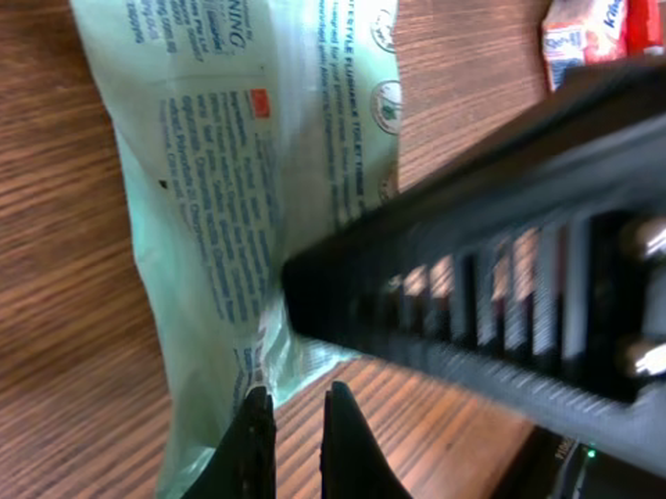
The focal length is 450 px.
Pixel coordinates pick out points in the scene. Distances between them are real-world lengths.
The Euclidean distance from the spot at column 368, row 171 to the spot at column 150, row 254 measures 0.053 m.
The spot at column 254, row 243 sits 0.098 m from the camera.
The camera sees the spot at column 150, row 462 at a depth of 0.116 m.
The distance between the lens and the spot at column 532, row 237 is 0.078 m.
The estimated depth of the spot at column 150, row 254 from the camera is 0.096 m.
